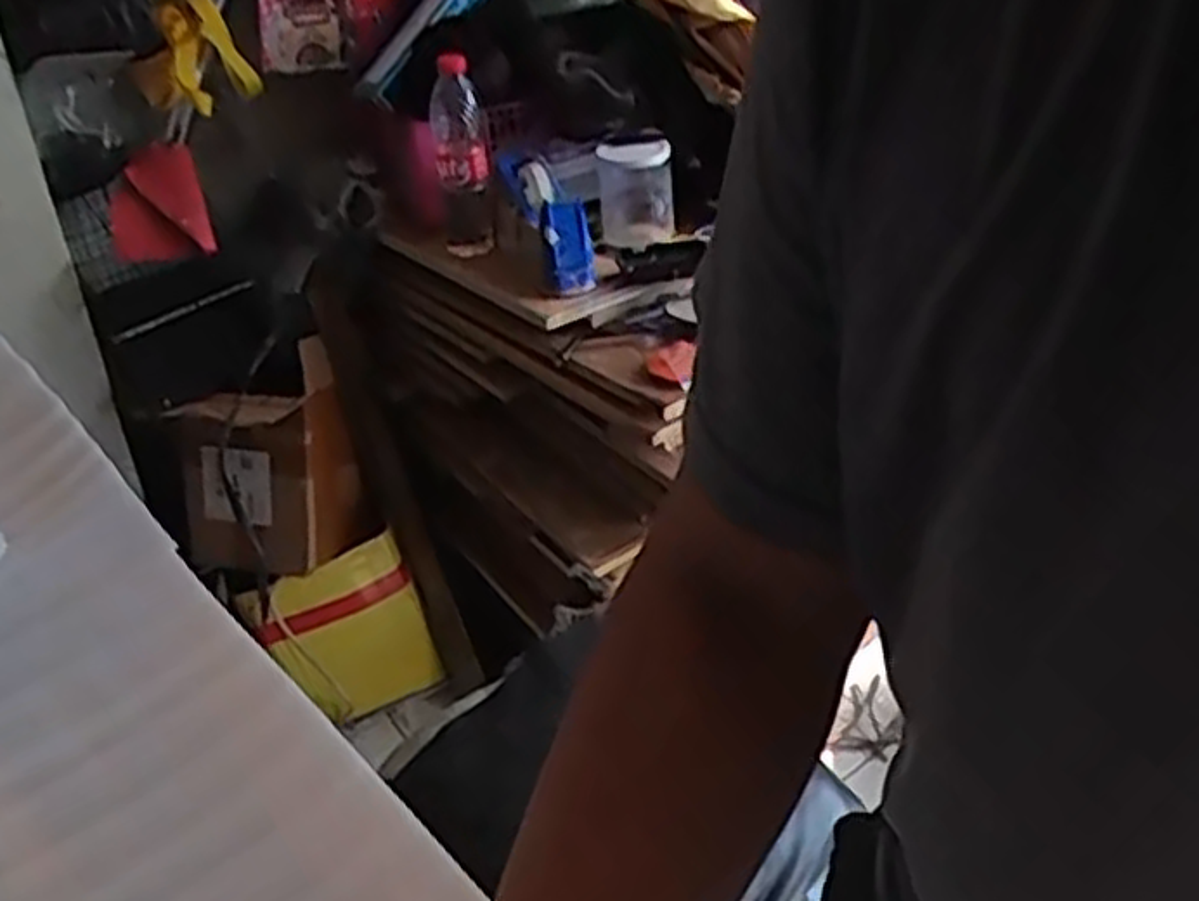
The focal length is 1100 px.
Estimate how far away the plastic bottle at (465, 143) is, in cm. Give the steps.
Edge pixels: (447, 52), (476, 256)
Actual size ~ 21.9 cm
Size in the image = sqrt((476 - 447)**2 + (256 - 52)**2) = 206 px
Distance = focal length * actual size / size in the image = 1100 * 21.9 / 206 = 116.9 cm
